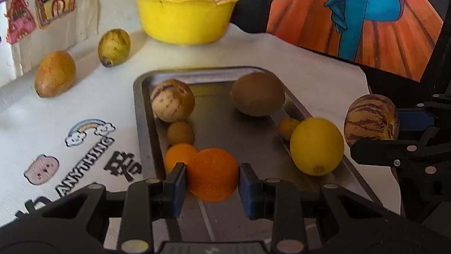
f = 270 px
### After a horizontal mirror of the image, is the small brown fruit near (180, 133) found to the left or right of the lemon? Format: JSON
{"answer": "right"}

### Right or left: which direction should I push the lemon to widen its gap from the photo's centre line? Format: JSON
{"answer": "right"}

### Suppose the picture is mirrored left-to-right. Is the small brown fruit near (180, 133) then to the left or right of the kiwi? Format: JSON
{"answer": "right"}

